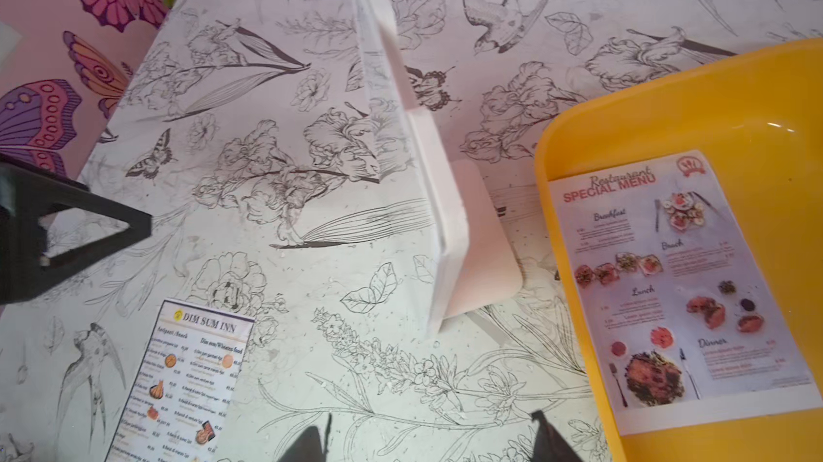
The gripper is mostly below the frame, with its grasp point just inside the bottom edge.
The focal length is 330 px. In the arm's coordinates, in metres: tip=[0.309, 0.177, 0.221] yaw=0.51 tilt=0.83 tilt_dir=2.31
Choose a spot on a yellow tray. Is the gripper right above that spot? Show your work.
Yellow tray: at (774, 101)
Spot straight below the gripper: (484, 403)
Offset right in the image ≈ 0.260 m
Offset up in the image ≈ 0.233 m
Image right, in the arm's axes = (cos(yaw), sin(yaw)) = (cos(0.51), sin(0.51)) = (0.873, 0.488)
Image up, in the arm's axes = (-sin(yaw), cos(yaw)) = (-0.488, 0.873)
Move = offset right × image right + offset up × image up = 0.260 × (0.873, 0.488) + 0.233 × (-0.488, 0.873) = (0.113, 0.330) m
Goal = tip + move = (0.309, 0.177) + (0.113, 0.330) = (0.422, 0.507) m
Length of the move = √(0.113² + 0.330²) = 0.349 m
Lined up (within 0.02 m)? 0.349 ≥ 0.02, so no
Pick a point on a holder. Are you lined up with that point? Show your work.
Holder: at (426, 183)
Spot straight below the gripper: (484, 403)
Offset right in the image ≈ -0.002 m
Offset up in the image ≈ 0.081 m
Image right, in the arm's axes = (cos(yaw), sin(yaw)) = (cos(0.51), sin(0.51)) = (0.873, 0.488)
Image up, in the arm's axes = (-sin(yaw), cos(yaw)) = (-0.488, 0.873)
Move = offset right × image right + offset up × image up = -0.002 × (0.873, 0.488) + 0.081 × (-0.488, 0.873) = (-0.041, 0.070) m
Goal = tip + move = (0.309, 0.177) + (-0.041, 0.070) = (0.268, 0.247) m
Length of the move = √((-0.041)² + 0.070²) = 0.081 m
Lined up (within 0.02 m)? 0.081 ≥ 0.02, so no
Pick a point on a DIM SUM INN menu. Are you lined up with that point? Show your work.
DIM SUM INN menu: at (175, 411)
Spot straight below the gripper: (484, 403)
Offset right in the image ≈ -0.337 m
Offset up in the image ≈ -0.017 m
Image right, in the arm's axes = (cos(yaw), sin(yaw)) = (cos(0.51), sin(0.51)) = (0.873, 0.488)
Image up, in the arm's axes = (-sin(yaw), cos(yaw)) = (-0.488, 0.873)
Move = offset right × image right + offset up × image up = -0.337 × (0.873, 0.488) + (-0.017) × (-0.488, 0.873) = (-0.286, -0.179) m
Goal = tip + move = (0.309, 0.177) + (-0.286, -0.179) = (0.023, -0.002) m
Length of the move = √((-0.286)² + (-0.179)²) = 0.337 m
Lined up (within 0.02 m)? 0.337 ≥ 0.02, so no
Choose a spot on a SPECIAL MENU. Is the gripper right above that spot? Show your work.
SPECIAL MENU: at (674, 285)
Spot straight below the gripper: (484, 403)
Offset right in the image ≈ 0.164 m
Offset up in the image ≈ 0.090 m
Image right, in the arm's axes = (cos(yaw), sin(yaw)) = (cos(0.51), sin(0.51)) = (0.873, 0.488)
Image up, in the arm's axes = (-sin(yaw), cos(yaw)) = (-0.488, 0.873)
Move = offset right × image right + offset up × image up = 0.164 × (0.873, 0.488) + 0.090 × (-0.488, 0.873) = (0.099, 0.159) m
Goal = tip + move = (0.309, 0.177) + (0.099, 0.159) = (0.408, 0.336) m
Length of the move = √(0.099² + 0.159²) = 0.187 m
Lined up (within 0.02 m)? 0.187 ≥ 0.02, so no
